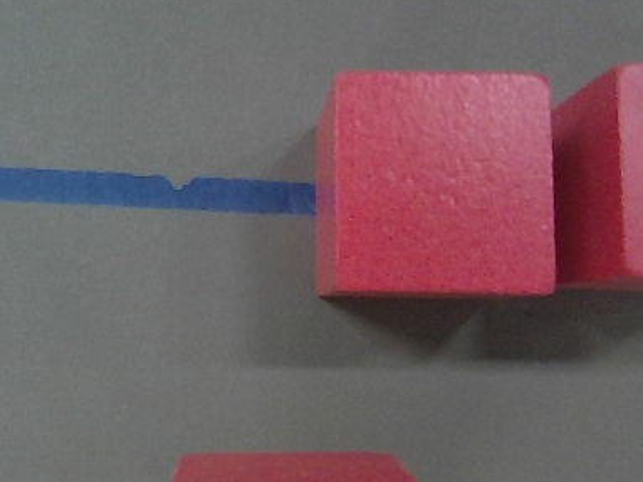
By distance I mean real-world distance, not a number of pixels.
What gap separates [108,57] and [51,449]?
114 millimetres

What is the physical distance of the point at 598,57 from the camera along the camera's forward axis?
0.24 metres

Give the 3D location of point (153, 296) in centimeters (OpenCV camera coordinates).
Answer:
(-4.8, 1.6, 21.9)

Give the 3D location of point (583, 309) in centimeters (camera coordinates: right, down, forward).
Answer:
(7.4, 2.0, 22.9)

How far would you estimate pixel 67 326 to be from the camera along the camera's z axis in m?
0.21

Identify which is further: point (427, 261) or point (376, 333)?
point (376, 333)

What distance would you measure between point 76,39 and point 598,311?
17.0cm

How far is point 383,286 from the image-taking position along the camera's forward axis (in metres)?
0.18

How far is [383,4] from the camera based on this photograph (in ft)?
0.77

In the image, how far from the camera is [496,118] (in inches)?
7.19

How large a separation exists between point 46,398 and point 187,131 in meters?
0.09

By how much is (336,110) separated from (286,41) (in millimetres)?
60

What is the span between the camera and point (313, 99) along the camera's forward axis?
229mm

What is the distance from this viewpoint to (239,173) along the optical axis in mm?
225

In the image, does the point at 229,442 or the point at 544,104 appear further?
the point at 229,442

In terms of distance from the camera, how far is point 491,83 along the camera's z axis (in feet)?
0.60

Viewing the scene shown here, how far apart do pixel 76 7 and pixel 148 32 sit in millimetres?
23

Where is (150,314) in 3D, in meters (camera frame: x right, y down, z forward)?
(-0.049, 0.021, 0.218)

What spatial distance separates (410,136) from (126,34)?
0.320ft

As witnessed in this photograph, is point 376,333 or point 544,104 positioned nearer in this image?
point 544,104

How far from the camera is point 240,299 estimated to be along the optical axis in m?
0.22
